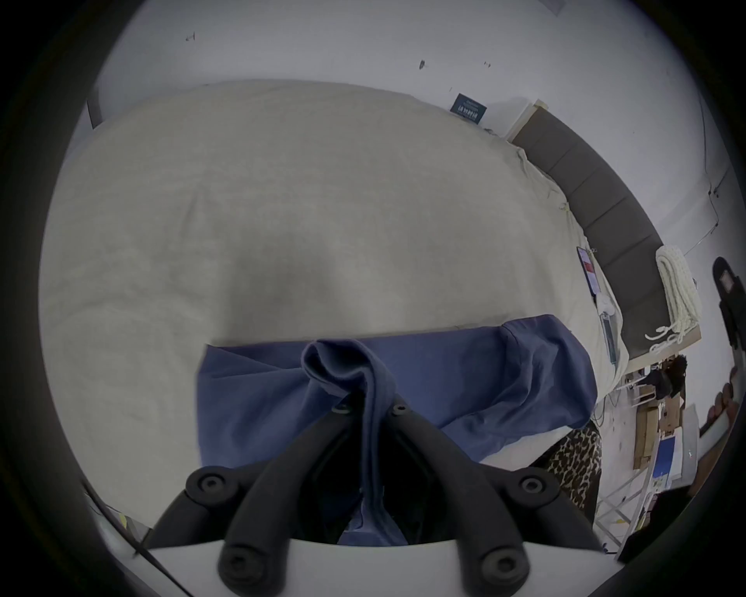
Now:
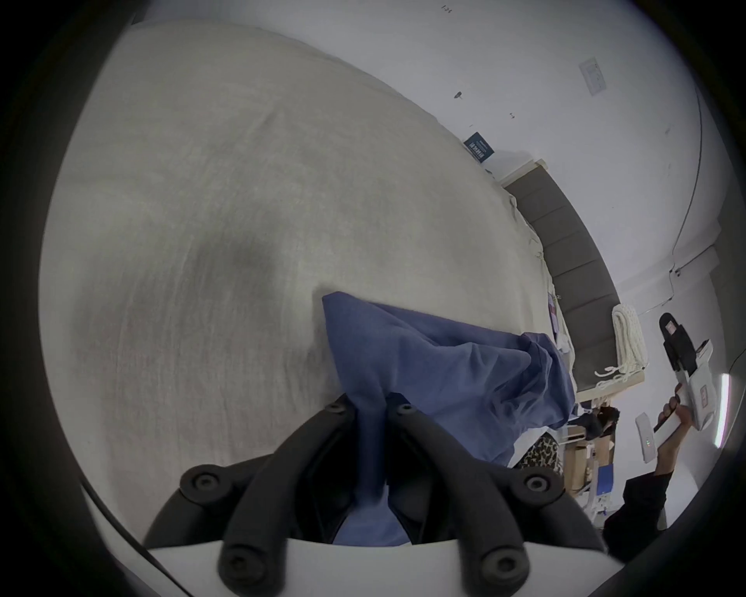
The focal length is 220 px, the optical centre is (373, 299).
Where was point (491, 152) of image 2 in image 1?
[483, 108]
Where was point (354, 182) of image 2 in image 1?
[258, 234]
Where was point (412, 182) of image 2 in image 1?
[336, 196]
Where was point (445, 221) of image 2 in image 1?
[383, 221]
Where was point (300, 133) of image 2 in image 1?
[213, 208]
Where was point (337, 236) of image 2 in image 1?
[238, 294]
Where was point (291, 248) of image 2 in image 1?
[205, 316]
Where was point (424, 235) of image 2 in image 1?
[341, 252]
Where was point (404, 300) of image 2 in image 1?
[302, 331]
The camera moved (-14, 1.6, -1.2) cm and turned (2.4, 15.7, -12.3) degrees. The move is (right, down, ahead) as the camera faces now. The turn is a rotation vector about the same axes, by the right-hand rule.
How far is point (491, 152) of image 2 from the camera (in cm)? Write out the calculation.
Same point in image 1: (483, 108)
Lens distortion: too large to triangulate
Depth ≈ 92.6 cm
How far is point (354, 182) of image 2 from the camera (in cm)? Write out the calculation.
Same point in image 1: (258, 234)
Lens distortion: too large to triangulate
Depth ≈ 18.4 cm
